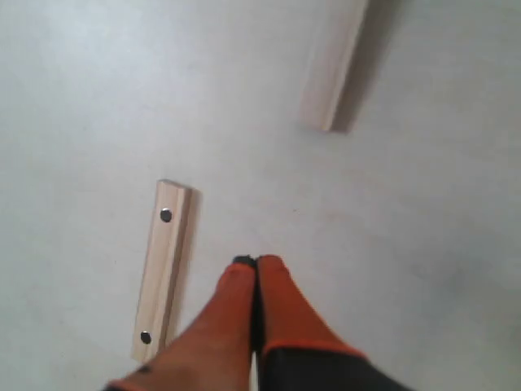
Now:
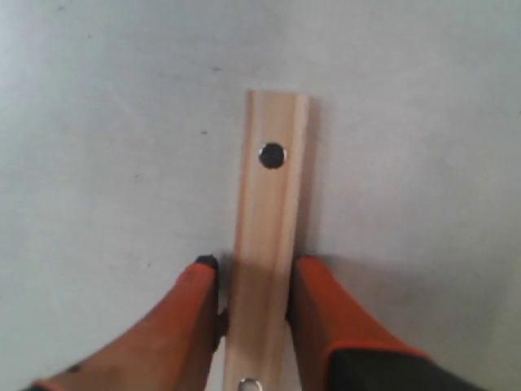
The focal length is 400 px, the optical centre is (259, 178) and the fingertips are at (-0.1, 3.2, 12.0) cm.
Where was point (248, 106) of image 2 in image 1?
[157, 189]
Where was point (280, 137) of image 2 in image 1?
[168, 206]
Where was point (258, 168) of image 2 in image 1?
[159, 221]
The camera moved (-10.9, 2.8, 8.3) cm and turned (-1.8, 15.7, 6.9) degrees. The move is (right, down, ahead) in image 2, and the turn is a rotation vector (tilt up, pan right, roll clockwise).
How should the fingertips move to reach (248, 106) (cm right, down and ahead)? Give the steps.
Same point in image 1: (157, 189)
Lens distortion: small
Corrected for the turn = (157, 189) rotated by (1.8, -15.7, -6.9) degrees = (30, 198)
Parallax in x = 30 - 248 = -218 px
Pixels from centre = 30 - 259 = -229 px
Depth = (focal length · move right - pixels from centre · move ahead) / parallax = (400 · (-10.9) - (-229) · 8.3) / (-218) = (-4360 - (-1900.7)) / (-218) = -2459.3 / (-218) = 11.3 cm
Right of the camera = (x - centre x) · depth / focal length = (248 - 259) · 11.3 / 400 = -0.3 cm
Down from the camera = (y - centre y) · depth / focal length = (106 - 178) · 11.3 / 400 = -2.0 cm
Offset = (right, down, depth) - fingertips = (-0.3, -2.0, 11.3) - (-0.1, 3.2, 12.0) = (-0.2, -5.2, -0.7) cm
Between the fingers? no
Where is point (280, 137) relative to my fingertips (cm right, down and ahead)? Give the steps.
Same point in image 1: (168, 206)
Lens distortion: small
Corrected for the turn = (168, 206) rotated by (1.8, -15.7, -6.9) degrees = (46, 215)
Parallax in x = 46 - 280 = -234 px
Pixels from centre = 46 - 259 = -213 px
Depth = (focal length · move right - pixels from centre · move ahead) / parallax = (400 · (-10.9) - (-213) · 8.3) / (-234) = (-4360 - (-1767.9)) / (-234) = -2592.1 / (-234) = 11.1 cm
Right of the camera = (x - centre x) · depth / focal length = (280 - 259) · 11.1 / 400 = 0.6 cm
Down from the camera = (y - centre y) · depth / focal length = (137 - 178) · 11.1 / 400 = -1.1 cm
Offset = (right, down, depth) - fingertips = (0.6, -1.1, 11.1) - (-0.1, 3.2, 12.0) = (0.7, -4.3, -0.9) cm
Between the fingers? no
